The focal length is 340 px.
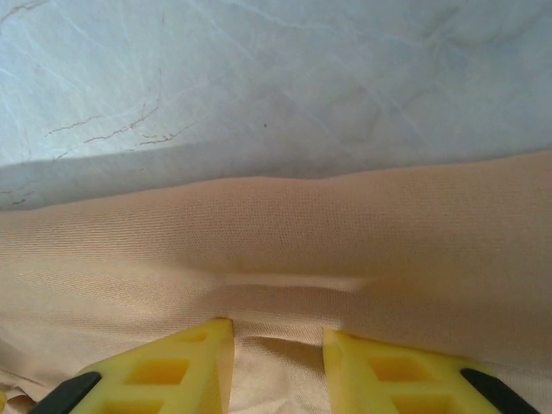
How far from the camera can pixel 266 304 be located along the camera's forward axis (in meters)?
0.08

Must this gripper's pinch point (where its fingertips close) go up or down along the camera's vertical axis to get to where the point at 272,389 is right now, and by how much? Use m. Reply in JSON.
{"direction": "down", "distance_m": 0.018}

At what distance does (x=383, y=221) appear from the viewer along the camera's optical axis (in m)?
0.06

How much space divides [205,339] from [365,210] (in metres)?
0.05

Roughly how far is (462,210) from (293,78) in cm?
3.9

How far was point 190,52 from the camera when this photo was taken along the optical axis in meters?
0.07

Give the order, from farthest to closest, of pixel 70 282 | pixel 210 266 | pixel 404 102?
pixel 70 282 > pixel 210 266 > pixel 404 102

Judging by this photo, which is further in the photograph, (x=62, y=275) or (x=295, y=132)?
(x=62, y=275)

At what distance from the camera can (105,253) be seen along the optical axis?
8.7cm

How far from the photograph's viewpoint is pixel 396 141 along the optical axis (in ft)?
0.20

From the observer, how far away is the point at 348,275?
7.1 centimetres

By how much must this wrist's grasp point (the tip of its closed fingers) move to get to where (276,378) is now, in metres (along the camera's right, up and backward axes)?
(0.000, -0.013, -0.002)

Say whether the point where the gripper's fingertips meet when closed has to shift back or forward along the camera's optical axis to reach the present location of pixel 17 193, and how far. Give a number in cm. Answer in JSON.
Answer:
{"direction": "forward", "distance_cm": 2.3}

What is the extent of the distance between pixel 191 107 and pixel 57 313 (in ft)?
0.28

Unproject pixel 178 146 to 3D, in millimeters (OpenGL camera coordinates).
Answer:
(-22, 15, -81)

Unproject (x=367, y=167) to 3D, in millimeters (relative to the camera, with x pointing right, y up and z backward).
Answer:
(19, 8, -67)

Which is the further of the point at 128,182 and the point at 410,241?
the point at 128,182

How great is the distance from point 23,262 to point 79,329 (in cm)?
2.9

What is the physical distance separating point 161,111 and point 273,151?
0.092ft

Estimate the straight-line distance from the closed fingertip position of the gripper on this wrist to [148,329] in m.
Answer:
0.04

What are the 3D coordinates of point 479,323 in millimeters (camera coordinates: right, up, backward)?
(41, -23, -67)

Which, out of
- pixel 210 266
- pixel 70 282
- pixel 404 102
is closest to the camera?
pixel 404 102

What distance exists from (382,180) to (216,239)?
0.04 metres

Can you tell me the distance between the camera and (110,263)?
8.9 centimetres

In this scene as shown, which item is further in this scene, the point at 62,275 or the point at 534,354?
the point at 62,275

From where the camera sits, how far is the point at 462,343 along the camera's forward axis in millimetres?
68

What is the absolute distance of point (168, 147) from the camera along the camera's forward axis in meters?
0.08
